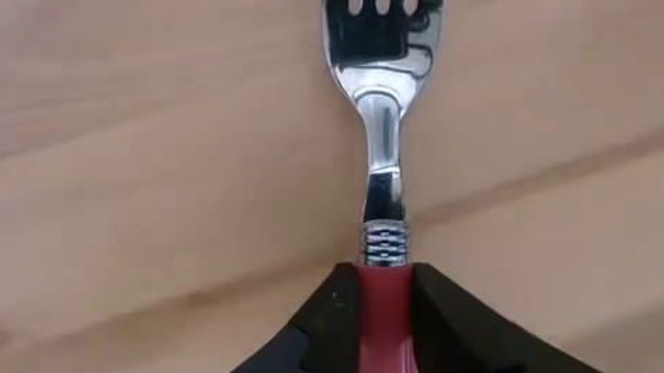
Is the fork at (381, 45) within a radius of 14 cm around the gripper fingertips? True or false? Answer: true
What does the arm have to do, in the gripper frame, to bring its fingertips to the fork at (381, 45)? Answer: 0.1 cm right, 5.5 cm up, 2.6 cm forward
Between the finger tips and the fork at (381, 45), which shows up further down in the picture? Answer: the finger tips
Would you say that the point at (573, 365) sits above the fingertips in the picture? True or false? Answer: false
